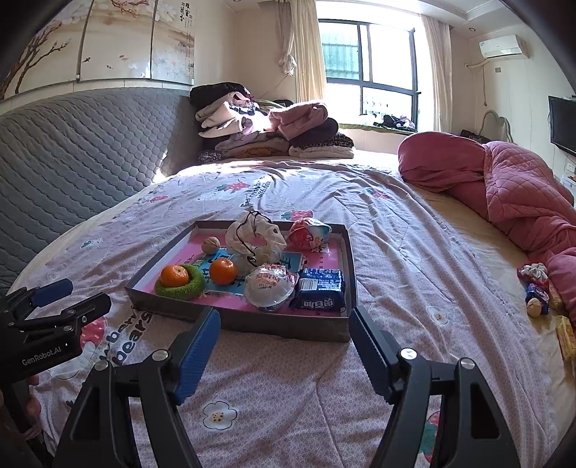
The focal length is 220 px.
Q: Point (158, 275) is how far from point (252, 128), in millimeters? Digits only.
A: 1201
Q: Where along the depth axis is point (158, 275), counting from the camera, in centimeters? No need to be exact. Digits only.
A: 31
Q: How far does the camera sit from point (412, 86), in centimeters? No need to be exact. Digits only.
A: 226
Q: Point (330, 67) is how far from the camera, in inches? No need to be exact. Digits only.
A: 96
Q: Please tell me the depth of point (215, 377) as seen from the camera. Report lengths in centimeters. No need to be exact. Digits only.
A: 18
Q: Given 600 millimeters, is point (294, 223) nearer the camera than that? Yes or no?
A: Yes.
